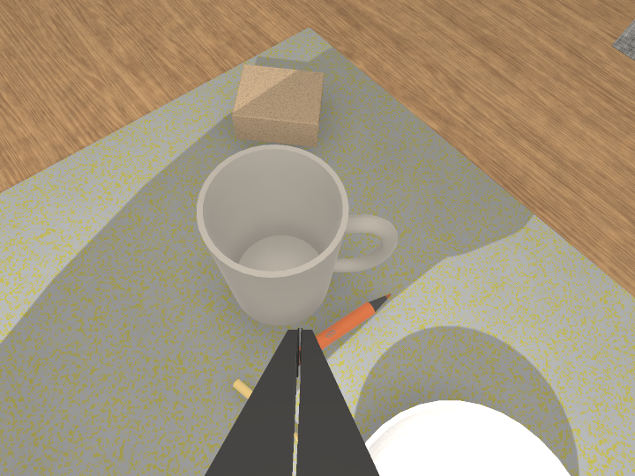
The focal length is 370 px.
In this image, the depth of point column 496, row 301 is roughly 0.289 m.
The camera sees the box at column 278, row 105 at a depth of 0.318 m.
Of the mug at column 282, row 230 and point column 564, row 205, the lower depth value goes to the mug at column 282, row 230.
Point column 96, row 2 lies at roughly 1.569 m from the camera.
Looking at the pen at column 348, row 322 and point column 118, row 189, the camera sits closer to the pen at column 348, row 322.
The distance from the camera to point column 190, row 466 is 0.233 m.
